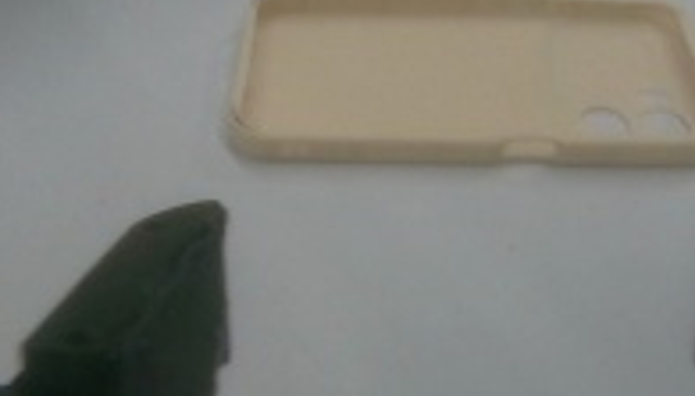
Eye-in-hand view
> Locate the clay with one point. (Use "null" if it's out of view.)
null
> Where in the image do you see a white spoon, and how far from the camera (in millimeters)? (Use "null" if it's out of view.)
null
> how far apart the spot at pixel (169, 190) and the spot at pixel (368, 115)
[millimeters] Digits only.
71
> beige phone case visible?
Yes.
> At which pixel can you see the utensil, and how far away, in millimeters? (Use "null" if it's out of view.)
null
